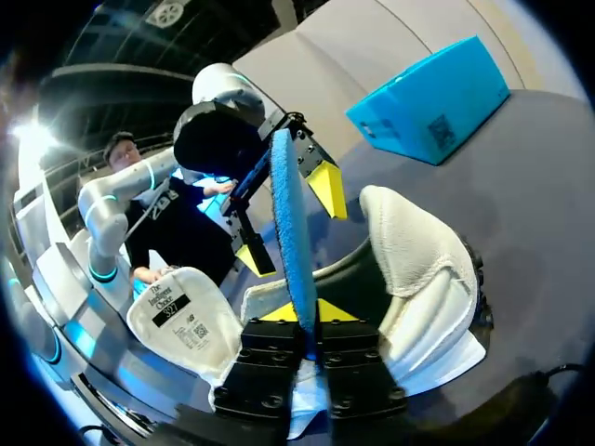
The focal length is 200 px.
* **which farther point (159,137) or point (208,93):** point (159,137)
* **depth offset point (250,247) relative to point (186,282) (m):** 0.06
* **range to point (159,122) (m):** 3.48
* **Distance (point (349,295), point (159,137)) (m):** 6.58
